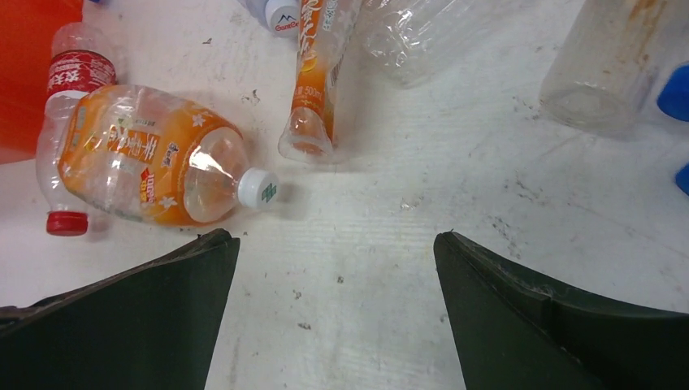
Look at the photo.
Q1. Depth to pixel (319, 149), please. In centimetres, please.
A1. 26 centimetres

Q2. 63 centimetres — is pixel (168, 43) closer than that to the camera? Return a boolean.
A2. true

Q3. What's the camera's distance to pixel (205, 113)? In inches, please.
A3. 11 inches

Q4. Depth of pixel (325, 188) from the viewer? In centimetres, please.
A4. 28 centimetres

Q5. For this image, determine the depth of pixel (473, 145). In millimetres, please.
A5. 252 millimetres

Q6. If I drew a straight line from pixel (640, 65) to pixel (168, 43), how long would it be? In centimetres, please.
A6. 42 centimetres

